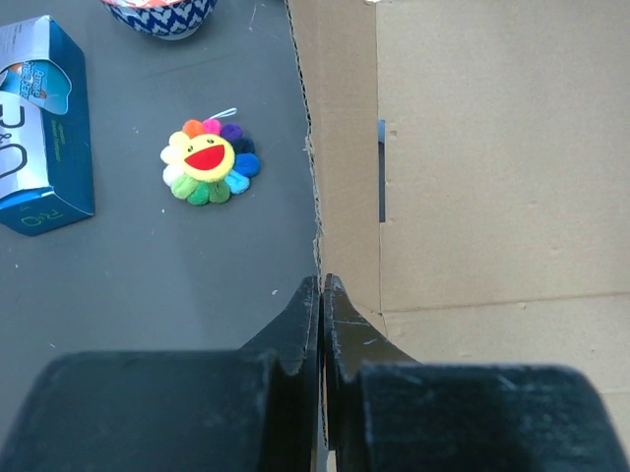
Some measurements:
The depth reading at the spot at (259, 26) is 0.37 meters.
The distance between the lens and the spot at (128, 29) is 0.37 meters.
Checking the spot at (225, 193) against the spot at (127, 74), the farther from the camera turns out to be the spot at (127, 74).
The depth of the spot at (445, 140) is 0.22 meters.
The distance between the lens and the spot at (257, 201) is 0.29 meters.
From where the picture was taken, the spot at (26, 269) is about 0.26 meters away.
